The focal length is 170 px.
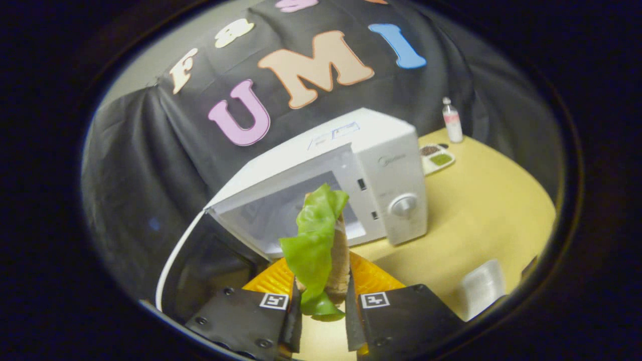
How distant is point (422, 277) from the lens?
0.662 feet

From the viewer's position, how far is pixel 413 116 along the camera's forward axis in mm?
511

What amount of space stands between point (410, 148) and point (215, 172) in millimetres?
839

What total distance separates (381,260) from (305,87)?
63.3 centimetres

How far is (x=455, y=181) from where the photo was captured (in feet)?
1.107

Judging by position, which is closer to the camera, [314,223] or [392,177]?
[314,223]

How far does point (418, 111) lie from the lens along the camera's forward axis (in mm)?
497

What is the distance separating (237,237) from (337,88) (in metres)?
0.610

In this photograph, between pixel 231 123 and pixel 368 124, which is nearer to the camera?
pixel 368 124

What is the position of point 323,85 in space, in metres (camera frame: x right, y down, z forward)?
(0.006, -0.396, 0.469)

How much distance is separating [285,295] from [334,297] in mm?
35

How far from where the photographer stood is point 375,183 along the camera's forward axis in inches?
7.88

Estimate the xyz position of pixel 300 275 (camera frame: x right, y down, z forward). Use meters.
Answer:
(-0.013, 0.062, 0.080)

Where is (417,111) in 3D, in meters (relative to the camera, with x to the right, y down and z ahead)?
(0.386, -0.329, 0.497)

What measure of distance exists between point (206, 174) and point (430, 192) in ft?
3.178

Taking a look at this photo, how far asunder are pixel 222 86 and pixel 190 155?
433 mm

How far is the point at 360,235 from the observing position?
0.312 m

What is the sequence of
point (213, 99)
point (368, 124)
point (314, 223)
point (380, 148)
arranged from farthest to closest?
point (213, 99) > point (368, 124) > point (380, 148) > point (314, 223)

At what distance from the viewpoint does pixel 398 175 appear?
19.1 centimetres

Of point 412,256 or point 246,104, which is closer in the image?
point 412,256

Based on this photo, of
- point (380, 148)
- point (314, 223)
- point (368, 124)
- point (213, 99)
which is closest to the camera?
point (314, 223)

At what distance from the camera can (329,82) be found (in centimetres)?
46.1

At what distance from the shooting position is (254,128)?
22.90 inches
